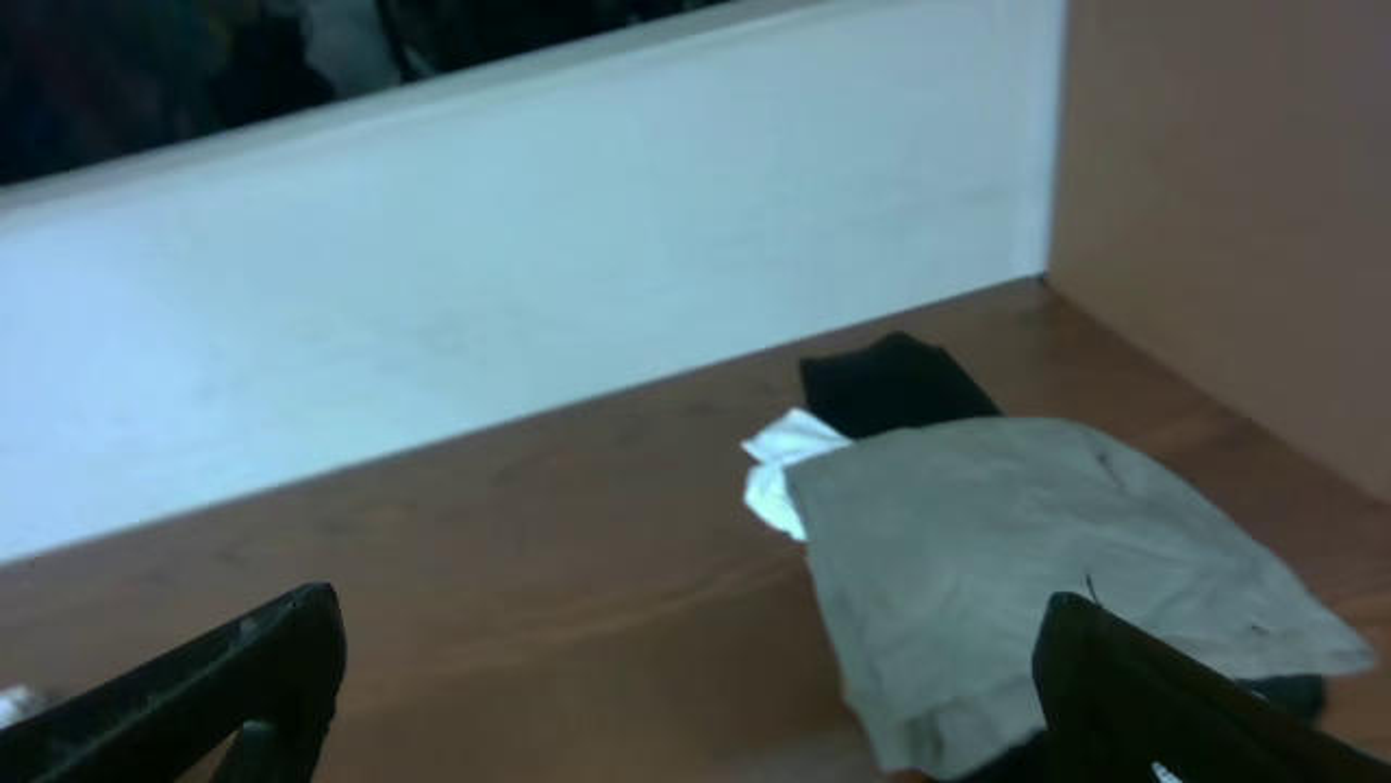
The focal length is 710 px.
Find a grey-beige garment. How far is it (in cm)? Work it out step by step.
Position in the image: (968, 514)
Opposite edges: (828, 629), (1230, 523)
Size in the image = sqrt((1230 - 828)^2 + (629 - 523)^2) = 416 px
Actual size ≈ 28.9 cm
Distance from the camera = focal length * actual size / size in the image = 710 * 28.9 / 416 = 49.3 cm
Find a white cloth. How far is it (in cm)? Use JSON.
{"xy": [794, 438], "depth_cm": 71.0}
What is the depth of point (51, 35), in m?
0.678
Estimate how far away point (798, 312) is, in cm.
85.6
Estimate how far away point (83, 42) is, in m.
0.683
